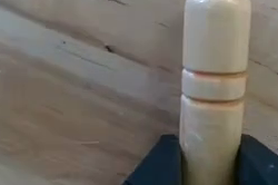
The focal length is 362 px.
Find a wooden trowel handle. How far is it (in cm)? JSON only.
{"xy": [211, 87], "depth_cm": 8.4}
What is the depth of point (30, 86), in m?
0.089
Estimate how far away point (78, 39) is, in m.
0.088
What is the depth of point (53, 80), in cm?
8.9
